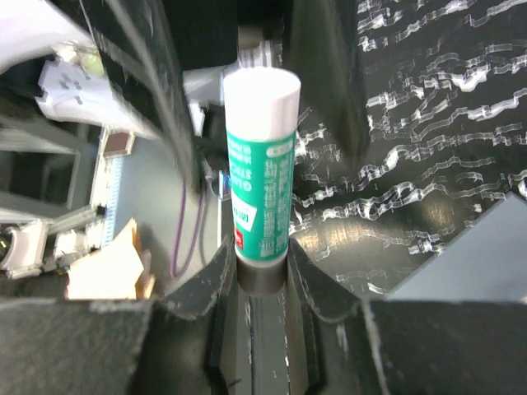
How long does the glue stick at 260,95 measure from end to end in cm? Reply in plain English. Maybe 6 centimetres.
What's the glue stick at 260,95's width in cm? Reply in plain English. That'd be about 2 centimetres.
